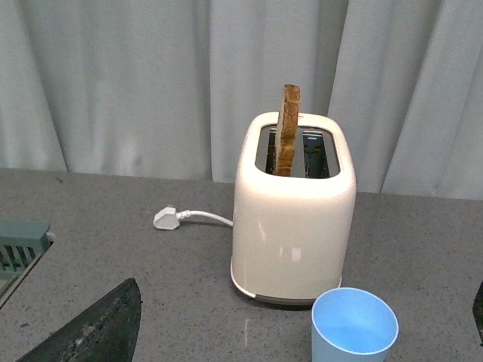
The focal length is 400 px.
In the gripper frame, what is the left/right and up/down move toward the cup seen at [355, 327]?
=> 8.1 centimeters right, 23.4 centimeters down
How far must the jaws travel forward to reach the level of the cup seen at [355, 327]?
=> 22.2 centimeters
